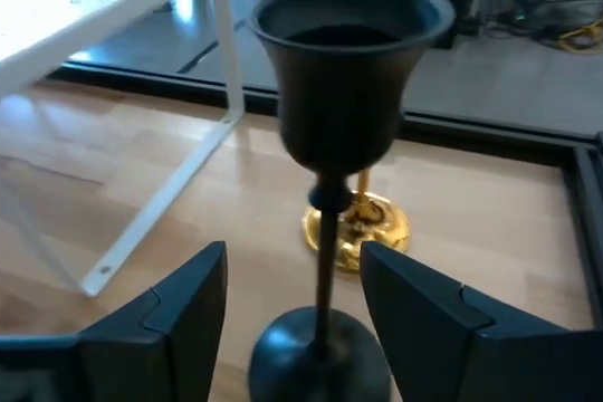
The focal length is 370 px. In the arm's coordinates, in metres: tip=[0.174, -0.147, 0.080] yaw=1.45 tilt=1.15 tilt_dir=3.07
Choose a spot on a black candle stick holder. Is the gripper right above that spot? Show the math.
Black candle stick holder: at (334, 133)
Where the gripper would land: (308, 360)
Gap right in the picture ≈ 0.009 m
Gap up in the picture ≈ 0.002 m
Picture right, in the arm's axes = (cos(yaw), sin(yaw)) = (cos(1.45), sin(1.45)) = (0.121, 0.993)
Picture up, in the arm's axes = (-sin(yaw), cos(yaw)) = (-0.993, 0.121)
Move = gap right × picture right + gap up × picture up = 0.009 × (0.121, 0.993) + 0.002 × (-0.993, 0.121) = (-0.001, 0.009) m
New position = tip + move = (0.174, -0.147) + (-0.001, 0.009) = (0.173, -0.138) m
Length of the move = √((-0.001)² + 0.009²) = 0.009 m
Lined up (within 0.02 m)? 0.009 < 0.02, so yes
